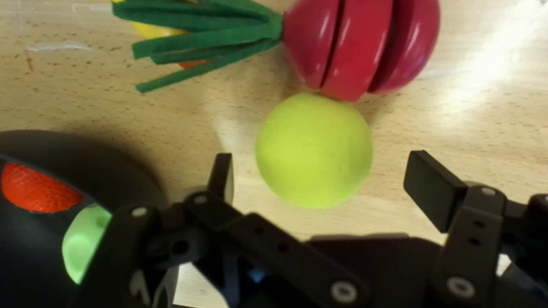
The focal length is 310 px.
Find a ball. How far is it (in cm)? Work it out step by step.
Pixel: (314, 142)
Edge pixels: (258, 134), (369, 169)
Apparent span = √((369 - 258)² + (169 - 134)²) = 116 px
Actual span ≈ 5.6 cm
Depth = focal length × actual span / apparent span = 310 × 5.6 / 116 = 15.0 cm
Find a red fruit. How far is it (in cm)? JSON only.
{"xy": [33, 191], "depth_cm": 18.8}
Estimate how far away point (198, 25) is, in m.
0.128
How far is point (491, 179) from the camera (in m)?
0.195
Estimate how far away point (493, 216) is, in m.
0.092
